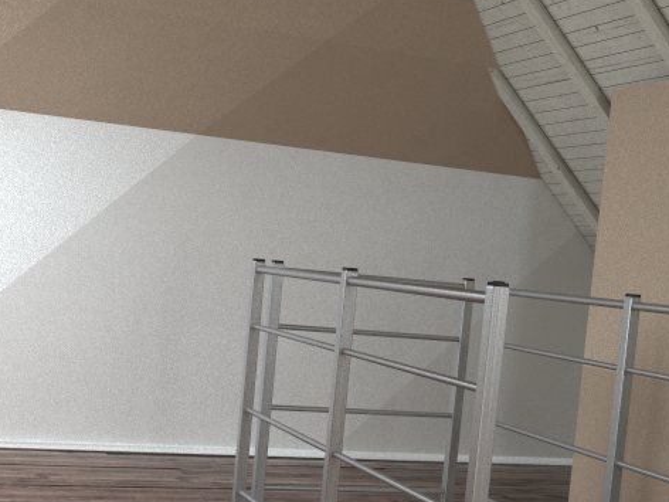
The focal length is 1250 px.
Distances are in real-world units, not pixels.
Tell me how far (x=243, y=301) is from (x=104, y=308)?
57 cm

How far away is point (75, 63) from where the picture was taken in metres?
4.80

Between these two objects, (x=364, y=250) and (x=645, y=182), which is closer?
(x=645, y=182)

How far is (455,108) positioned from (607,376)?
148cm

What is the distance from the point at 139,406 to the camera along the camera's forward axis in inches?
199

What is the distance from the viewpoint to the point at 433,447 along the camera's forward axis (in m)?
5.49

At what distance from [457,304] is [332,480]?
8.57 feet

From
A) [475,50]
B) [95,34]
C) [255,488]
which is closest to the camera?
[255,488]

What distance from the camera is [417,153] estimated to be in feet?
17.7

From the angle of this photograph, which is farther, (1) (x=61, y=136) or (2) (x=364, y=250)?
(2) (x=364, y=250)

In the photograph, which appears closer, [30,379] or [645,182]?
[645,182]

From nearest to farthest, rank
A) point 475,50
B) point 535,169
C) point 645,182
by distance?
1. point 645,182
2. point 475,50
3. point 535,169

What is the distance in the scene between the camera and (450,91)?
5246mm

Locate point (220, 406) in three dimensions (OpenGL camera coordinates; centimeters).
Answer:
(-47, -65, -516)

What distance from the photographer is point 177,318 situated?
5090 mm

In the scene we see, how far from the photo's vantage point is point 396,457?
541 centimetres

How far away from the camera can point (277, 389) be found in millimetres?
5239

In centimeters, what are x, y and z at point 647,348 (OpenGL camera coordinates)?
(105, -33, -413)

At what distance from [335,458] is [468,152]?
2708mm

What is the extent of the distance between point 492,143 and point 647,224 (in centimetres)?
135

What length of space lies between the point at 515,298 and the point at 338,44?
1.44 metres

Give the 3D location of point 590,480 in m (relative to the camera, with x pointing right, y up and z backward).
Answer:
(0.92, -0.82, -4.37)

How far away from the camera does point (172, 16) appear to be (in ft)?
15.6
